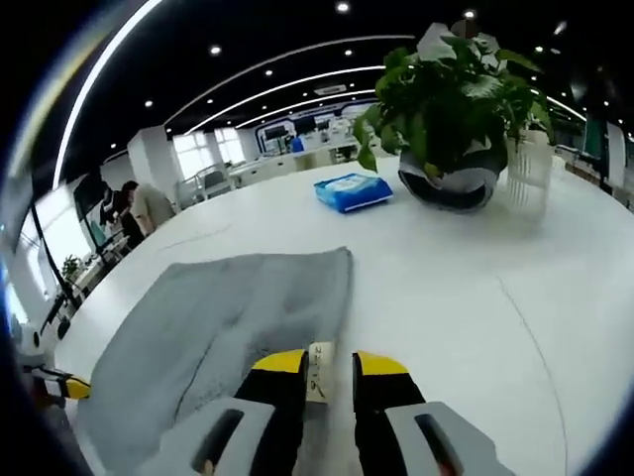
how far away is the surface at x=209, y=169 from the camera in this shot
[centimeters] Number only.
234.4
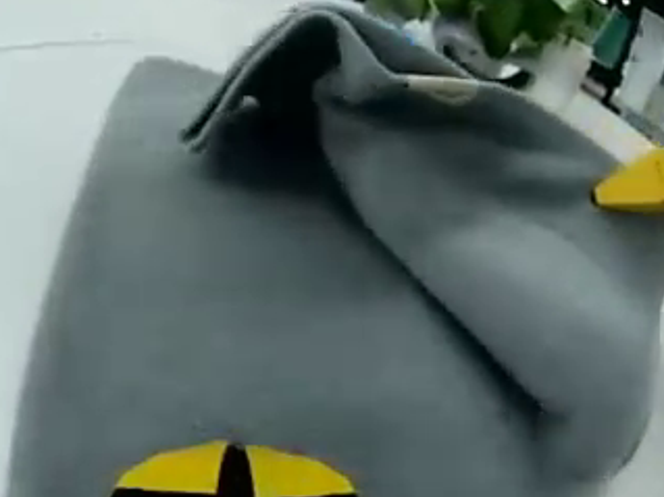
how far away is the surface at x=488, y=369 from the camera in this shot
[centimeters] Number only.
17.0
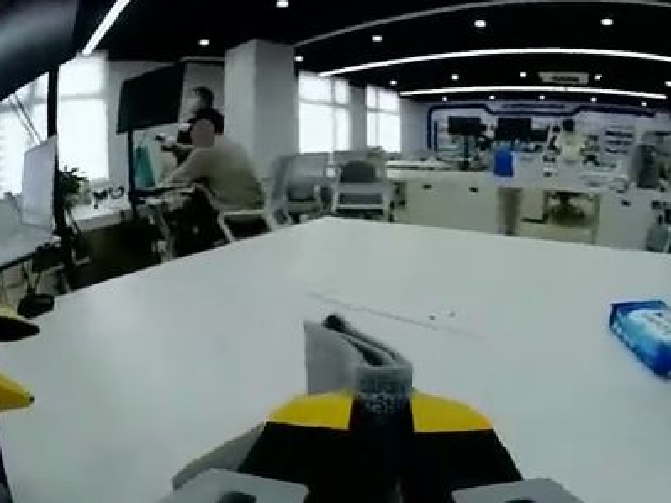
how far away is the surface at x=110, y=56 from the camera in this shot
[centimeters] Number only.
334.2
